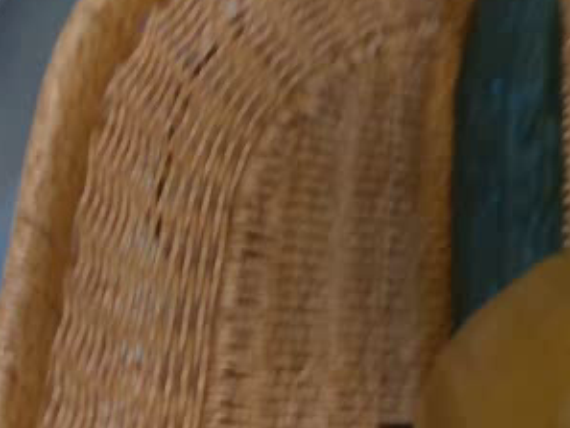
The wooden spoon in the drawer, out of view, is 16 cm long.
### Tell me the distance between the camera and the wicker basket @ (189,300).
About 375 mm.

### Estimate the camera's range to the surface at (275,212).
About 395 mm.

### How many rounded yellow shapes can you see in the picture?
There is one rounded yellow shape.

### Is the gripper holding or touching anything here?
I can't see the gripper clearly enough to tell whether it is holding or touching anything.

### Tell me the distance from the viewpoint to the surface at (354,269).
About 384 mm.

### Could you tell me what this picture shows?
It is a blurry close-up of tan woven wicker with a thick rounded rim, next to a dark blue-green area and a smooth, rounded yellow shape.

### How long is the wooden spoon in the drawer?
The wooden spoon is 16 cm long.

